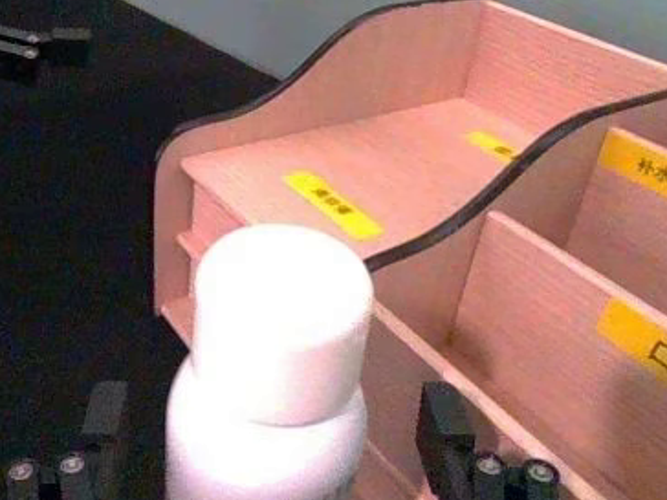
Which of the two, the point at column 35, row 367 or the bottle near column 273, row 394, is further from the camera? point at column 35, row 367
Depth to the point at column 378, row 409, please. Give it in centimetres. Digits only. 23
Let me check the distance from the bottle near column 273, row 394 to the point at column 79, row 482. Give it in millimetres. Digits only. 39
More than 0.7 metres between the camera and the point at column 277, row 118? No
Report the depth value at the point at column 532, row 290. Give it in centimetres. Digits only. 25
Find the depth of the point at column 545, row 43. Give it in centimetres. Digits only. 35
